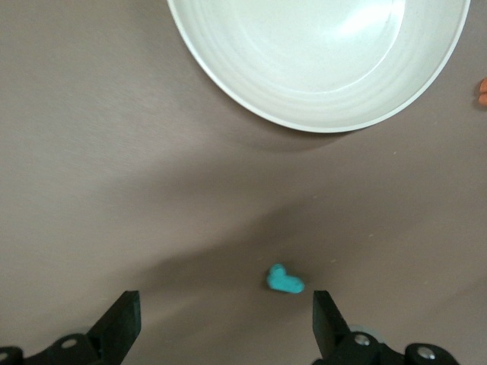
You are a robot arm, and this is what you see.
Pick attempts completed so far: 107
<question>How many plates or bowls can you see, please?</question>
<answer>There is one, partly in view at the top.</answer>
<question>Exercise: find the lateral displacement from the fingertips to the cream plate at x=319, y=61. [mm] Leave out the unit. Use signs: + is right.</question>
<answer>62</answer>
<question>Along the approach direction, how far is the cream plate at x=319, y=61 past the fingertips? [mm] Leave out the unit.</question>
<answer>54</answer>
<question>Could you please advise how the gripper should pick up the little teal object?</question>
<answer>Close the jaws gently around its sides, keeping them low to the surface.</answer>
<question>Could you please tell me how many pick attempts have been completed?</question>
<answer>107 pick attempts.</answer>
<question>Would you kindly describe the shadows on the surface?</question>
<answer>Soft and diffuse.</answer>
